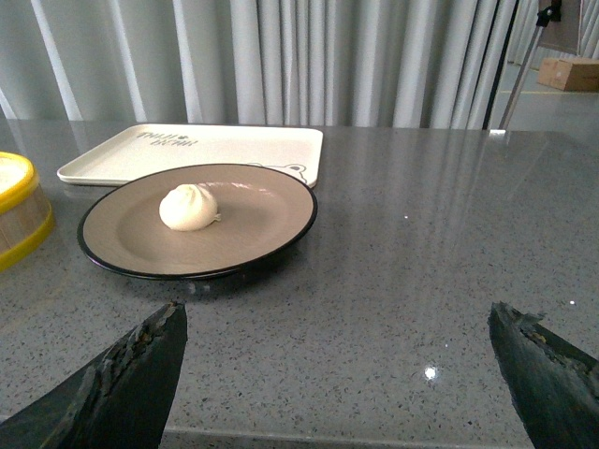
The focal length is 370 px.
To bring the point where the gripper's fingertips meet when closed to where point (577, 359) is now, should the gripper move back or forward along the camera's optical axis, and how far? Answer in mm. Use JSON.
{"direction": "back", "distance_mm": 25}

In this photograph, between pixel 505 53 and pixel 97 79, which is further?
pixel 97 79

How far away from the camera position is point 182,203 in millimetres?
367

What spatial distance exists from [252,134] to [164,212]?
39.1 cm

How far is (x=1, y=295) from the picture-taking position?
13.08 inches

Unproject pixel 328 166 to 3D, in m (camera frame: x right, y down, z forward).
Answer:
(0.047, -0.102, 0.600)

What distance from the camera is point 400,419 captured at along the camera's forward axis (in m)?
0.23

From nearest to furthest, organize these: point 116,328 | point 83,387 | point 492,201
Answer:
point 83,387 → point 116,328 → point 492,201

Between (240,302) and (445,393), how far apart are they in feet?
0.57

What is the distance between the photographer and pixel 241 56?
72.9cm

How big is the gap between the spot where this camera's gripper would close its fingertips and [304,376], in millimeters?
175

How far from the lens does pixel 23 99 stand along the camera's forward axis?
81.7cm

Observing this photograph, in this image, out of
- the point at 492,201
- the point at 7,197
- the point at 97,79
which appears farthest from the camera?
the point at 97,79

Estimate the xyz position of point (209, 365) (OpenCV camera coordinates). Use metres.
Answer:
(-0.065, 0.097, 0.265)

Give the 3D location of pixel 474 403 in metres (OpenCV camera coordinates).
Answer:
(0.113, 0.112, 0.237)

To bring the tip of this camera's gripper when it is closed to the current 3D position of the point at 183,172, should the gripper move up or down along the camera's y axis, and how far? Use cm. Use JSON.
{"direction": "up", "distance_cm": 9.1}

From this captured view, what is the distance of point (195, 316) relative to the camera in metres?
0.31

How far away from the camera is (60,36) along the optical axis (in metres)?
0.73

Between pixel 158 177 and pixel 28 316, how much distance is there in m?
0.19

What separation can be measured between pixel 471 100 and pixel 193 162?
561 millimetres

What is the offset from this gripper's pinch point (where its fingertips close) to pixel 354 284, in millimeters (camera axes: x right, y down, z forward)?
(42, 28, 242)

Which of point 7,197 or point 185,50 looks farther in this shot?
point 185,50

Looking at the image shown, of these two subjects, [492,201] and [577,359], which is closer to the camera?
[577,359]

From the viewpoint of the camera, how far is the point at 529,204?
0.48m

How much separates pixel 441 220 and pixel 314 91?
43.1 cm

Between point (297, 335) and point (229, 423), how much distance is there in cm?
8.2

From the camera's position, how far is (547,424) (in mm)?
79
